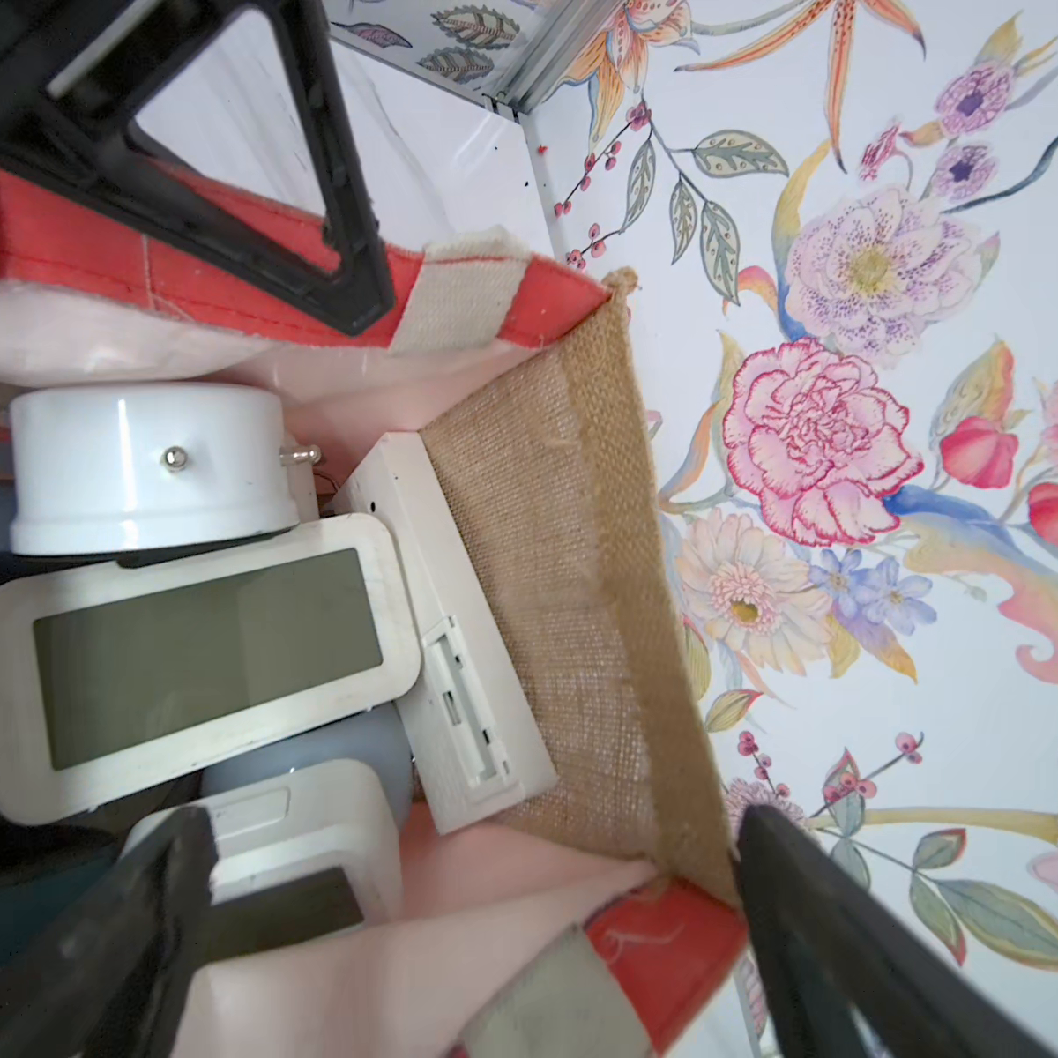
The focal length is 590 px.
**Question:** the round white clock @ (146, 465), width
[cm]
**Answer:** My estimate is 4.3 cm.

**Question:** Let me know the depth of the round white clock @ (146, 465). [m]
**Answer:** It's roughly 0.167 m from the lens.

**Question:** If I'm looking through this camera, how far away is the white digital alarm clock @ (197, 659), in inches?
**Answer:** I'd say 7.9 in.

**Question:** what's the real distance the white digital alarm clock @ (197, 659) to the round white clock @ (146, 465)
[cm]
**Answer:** Best guess: 6.7 cm.

